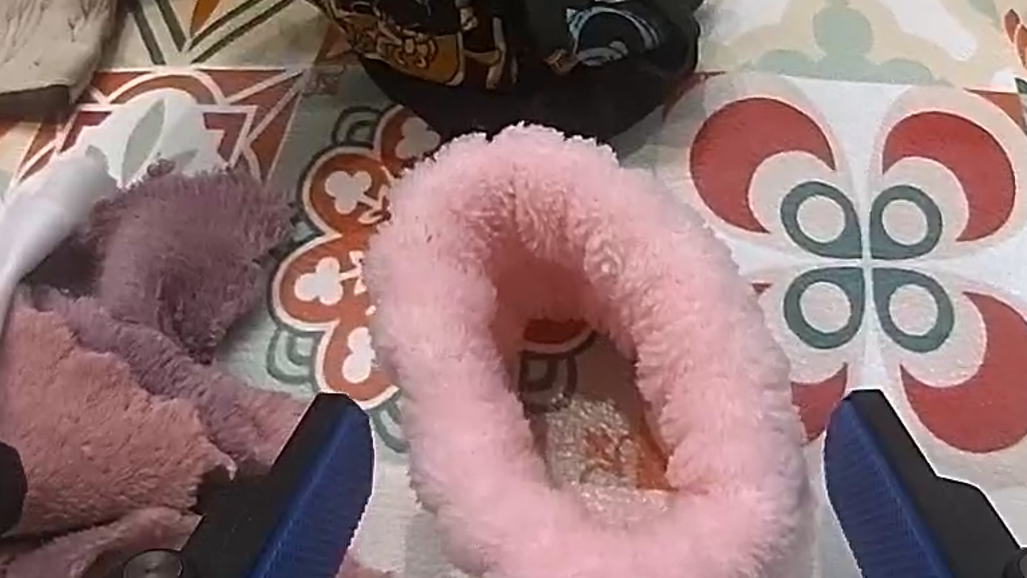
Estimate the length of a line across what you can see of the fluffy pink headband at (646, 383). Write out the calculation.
Physical span ~ 5.1 cm
Opposite edges: (407, 444), (779, 350)
Span in pixels = sqrt((779 - 407)**2 + (444 - 350)**2) = 384 px
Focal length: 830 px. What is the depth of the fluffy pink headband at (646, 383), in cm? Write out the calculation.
Distance from the camera = focal length * physical span / span in pixels = 830 * 5.1 / 384 = 11.0 cm
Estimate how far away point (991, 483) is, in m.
0.14
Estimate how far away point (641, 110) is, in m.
0.18
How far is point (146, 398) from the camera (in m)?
0.13
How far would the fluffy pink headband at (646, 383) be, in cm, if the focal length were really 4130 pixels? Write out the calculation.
Distance from the camera = focal length * physical span / span in pixels = 4130 * 5.1 / 384 = 54.9 cm
